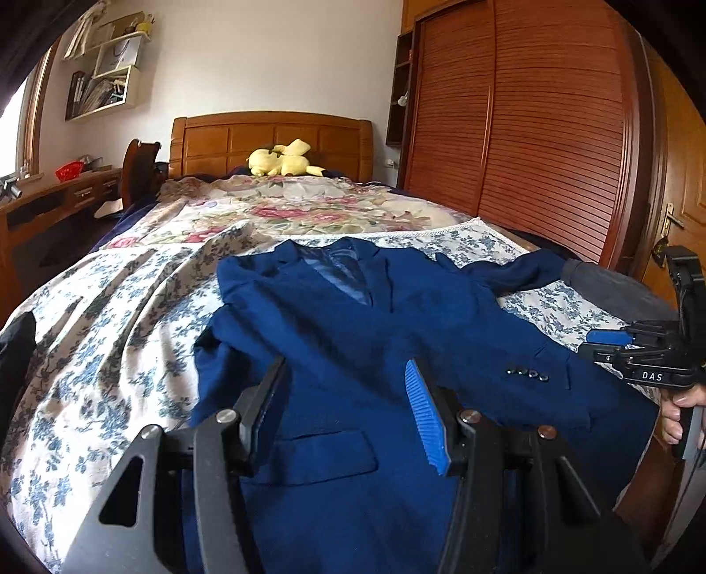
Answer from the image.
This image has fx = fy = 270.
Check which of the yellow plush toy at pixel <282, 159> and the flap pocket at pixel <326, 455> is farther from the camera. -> I think the yellow plush toy.
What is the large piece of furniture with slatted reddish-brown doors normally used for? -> It is normally used for storing clothes and other belongings.
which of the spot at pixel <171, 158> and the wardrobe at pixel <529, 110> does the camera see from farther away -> The spot at pixel <171, 158>, by depth.
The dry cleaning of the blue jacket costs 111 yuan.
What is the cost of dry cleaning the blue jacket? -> The dry cleaning of the blue jacket costs 111 yuan.
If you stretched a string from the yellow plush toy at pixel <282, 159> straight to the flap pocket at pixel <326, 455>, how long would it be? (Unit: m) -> Approximately 1.69 meters.
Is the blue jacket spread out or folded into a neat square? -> The blue jacket is spread out on the bed.
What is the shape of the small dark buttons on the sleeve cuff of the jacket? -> Small and round
